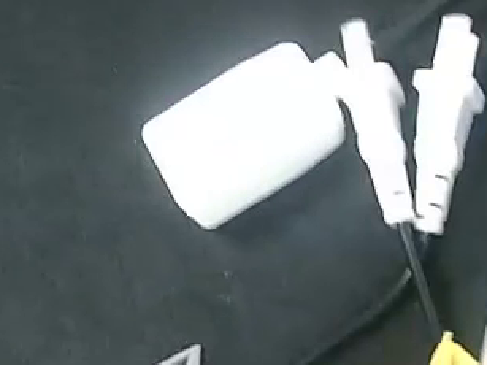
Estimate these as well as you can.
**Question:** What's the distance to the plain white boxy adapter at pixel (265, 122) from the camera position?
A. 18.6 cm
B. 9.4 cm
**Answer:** A. 18.6 cm

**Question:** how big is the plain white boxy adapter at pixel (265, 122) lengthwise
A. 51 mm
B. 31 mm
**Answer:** A. 51 mm

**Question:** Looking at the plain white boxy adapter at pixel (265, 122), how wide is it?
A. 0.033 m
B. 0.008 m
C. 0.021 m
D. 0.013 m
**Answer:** A. 0.033 m

